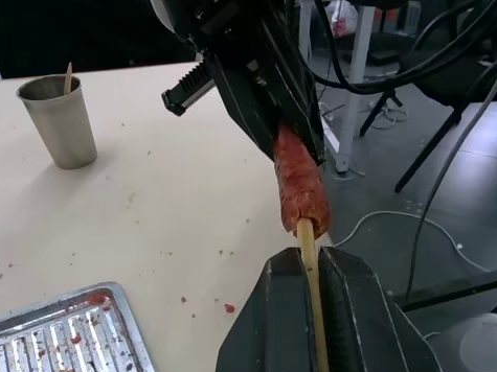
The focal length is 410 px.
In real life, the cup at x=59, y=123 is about 3.8 inches long.
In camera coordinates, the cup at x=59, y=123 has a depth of 16.4 inches.
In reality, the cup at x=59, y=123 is 2.1 inches wide.
